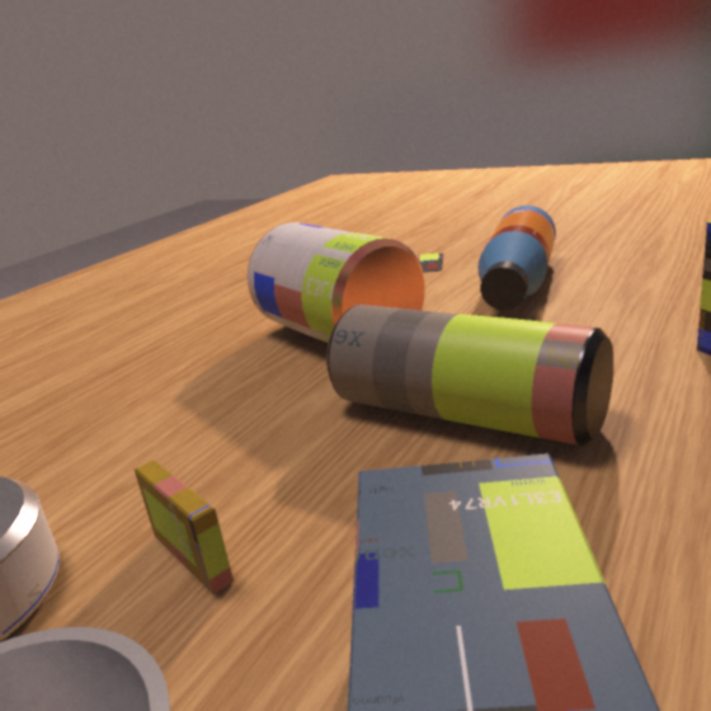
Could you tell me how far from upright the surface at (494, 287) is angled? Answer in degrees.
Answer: around 0 degrees
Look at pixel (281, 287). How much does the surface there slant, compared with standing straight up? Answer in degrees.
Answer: around 13 degrees
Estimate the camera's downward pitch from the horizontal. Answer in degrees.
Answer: around 23 degrees
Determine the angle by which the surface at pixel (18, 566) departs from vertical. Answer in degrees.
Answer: around 0 degrees
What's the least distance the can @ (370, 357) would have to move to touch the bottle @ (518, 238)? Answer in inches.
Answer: around 4 in
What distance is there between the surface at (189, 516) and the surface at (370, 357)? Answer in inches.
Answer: around 5 in
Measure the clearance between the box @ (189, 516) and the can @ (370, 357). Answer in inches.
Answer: around 4 in
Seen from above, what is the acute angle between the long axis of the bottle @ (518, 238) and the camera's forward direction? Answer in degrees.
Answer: around 23 degrees
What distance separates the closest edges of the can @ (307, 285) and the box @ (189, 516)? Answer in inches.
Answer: around 6 in
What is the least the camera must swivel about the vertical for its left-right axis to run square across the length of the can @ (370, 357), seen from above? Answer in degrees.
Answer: around 54 degrees
